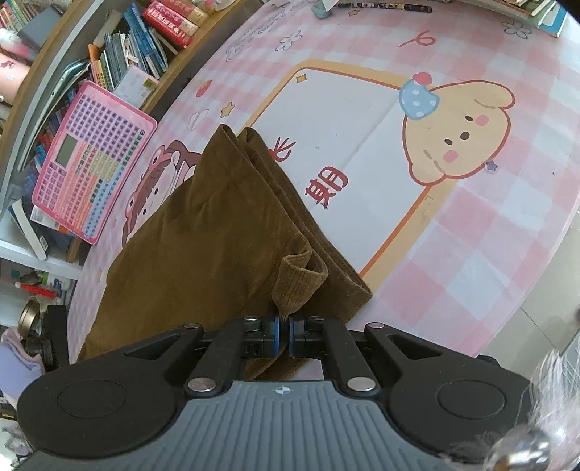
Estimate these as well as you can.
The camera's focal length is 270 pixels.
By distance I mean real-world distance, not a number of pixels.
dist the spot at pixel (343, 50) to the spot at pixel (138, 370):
11.5 inches.
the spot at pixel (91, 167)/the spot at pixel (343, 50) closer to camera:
The spot at pixel (343, 50).
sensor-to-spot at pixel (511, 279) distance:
3.8 inches.
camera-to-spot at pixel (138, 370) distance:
2.2 inches.
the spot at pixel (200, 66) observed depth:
19.2 inches.
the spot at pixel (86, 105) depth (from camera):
16.0 inches.
